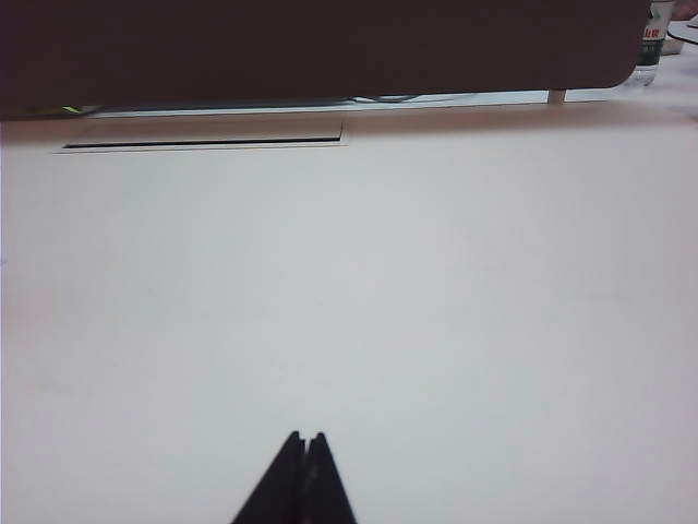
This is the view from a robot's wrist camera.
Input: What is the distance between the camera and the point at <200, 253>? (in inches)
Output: 16.6 inches
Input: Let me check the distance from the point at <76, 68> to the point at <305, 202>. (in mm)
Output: 471 millimeters
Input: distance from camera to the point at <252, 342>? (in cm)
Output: 32.5 centimeters
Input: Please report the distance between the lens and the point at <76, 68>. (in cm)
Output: 71.8 centimeters
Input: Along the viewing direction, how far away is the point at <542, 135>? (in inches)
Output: 24.4 inches
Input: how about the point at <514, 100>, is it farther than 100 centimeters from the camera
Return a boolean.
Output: false
